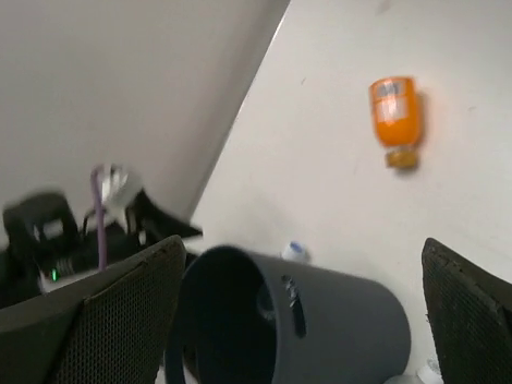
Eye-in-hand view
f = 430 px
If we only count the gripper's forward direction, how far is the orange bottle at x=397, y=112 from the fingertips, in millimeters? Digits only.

362

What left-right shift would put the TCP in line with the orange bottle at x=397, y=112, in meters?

0.105 to the right

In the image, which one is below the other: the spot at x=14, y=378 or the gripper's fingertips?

the spot at x=14, y=378

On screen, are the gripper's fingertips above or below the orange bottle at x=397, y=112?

below

